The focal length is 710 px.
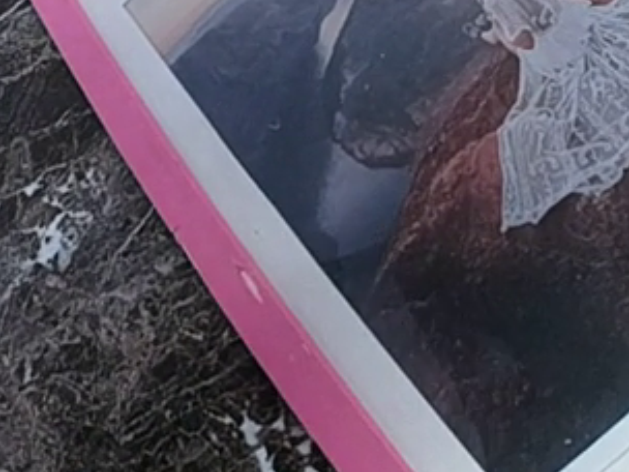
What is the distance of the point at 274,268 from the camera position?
0.28 m

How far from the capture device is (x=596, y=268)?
0.23 meters

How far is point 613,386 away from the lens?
0.717ft

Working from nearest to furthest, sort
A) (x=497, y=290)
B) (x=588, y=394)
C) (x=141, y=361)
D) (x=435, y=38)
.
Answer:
(x=588, y=394)
(x=497, y=290)
(x=435, y=38)
(x=141, y=361)

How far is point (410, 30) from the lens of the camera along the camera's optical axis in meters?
0.27

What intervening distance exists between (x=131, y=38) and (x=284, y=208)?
0.13 m

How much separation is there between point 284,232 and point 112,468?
0.12 metres

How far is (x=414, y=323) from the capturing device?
0.25 m

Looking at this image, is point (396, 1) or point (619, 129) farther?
point (396, 1)

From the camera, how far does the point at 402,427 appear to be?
24.5 centimetres

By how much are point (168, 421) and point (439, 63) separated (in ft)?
0.59

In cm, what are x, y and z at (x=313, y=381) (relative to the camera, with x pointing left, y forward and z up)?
(0.1, 26.3, -5.5)

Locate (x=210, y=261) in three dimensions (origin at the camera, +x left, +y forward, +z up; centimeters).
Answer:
(4.3, 29.0, -1.1)

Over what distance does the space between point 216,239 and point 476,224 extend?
0.351ft

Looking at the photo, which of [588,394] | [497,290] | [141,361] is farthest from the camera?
[141,361]

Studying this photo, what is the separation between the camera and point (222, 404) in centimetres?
27.9

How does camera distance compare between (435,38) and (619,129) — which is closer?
(619,129)

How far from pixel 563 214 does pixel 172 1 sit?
0.685 ft

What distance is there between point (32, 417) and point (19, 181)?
0.392ft

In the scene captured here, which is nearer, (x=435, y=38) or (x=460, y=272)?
(x=460, y=272)

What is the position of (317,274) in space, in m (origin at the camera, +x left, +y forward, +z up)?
(-0.001, 0.270, -0.015)

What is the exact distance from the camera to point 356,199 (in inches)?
10.60

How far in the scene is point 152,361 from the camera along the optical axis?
0.953 ft
